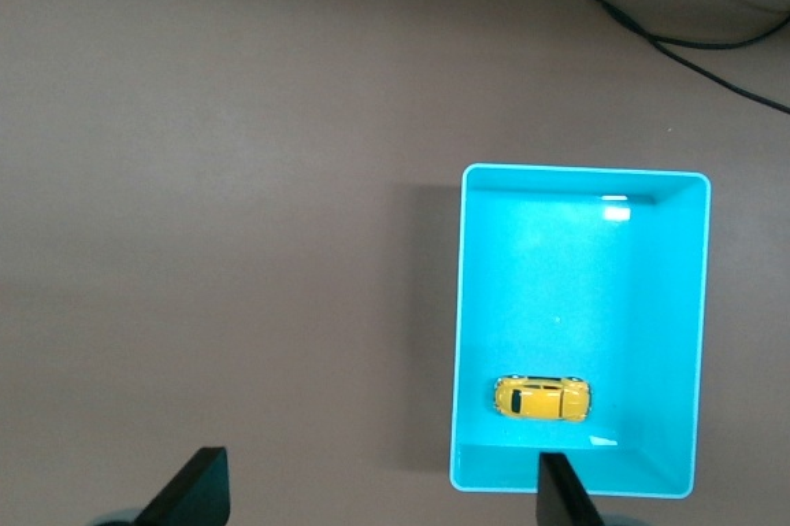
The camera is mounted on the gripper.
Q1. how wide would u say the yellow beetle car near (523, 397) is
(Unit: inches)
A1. About 1.7 inches.

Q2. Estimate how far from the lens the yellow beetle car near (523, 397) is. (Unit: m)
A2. I'd estimate 0.583 meters.

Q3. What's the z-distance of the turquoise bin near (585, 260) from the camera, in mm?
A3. It's about 607 millimeters away.

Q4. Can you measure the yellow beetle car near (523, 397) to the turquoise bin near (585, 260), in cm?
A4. Somewhere around 17.0 centimeters.

